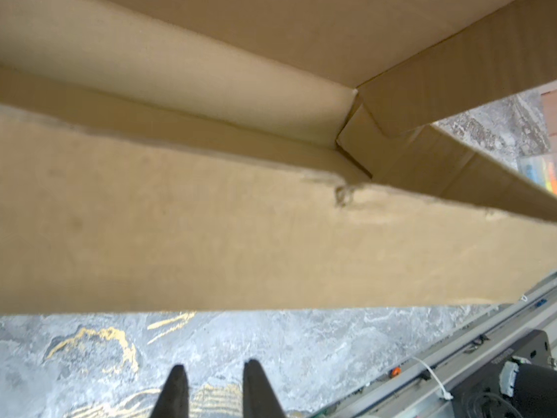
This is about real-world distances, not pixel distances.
How far apart, point to point, are pixel (x=455, y=321) and pixel (x=216, y=331)? 284 millimetres
Give me the depth of pixel (x=180, y=407). 76 millimetres
Please compute the straight-line distance between pixel (x=180, y=407) and pixel (x=158, y=297). 23 millimetres
Pixel (x=387, y=47) from pixel (x=204, y=211), distance? 208 millimetres
What depth would a depth sensor at the camera report for pixel (x=268, y=189)? 72 millimetres
Distance of pixel (x=158, y=297) from the lens? 79 millimetres
How far away from the viewer does pixel (x=387, y=47) sit? 230 millimetres
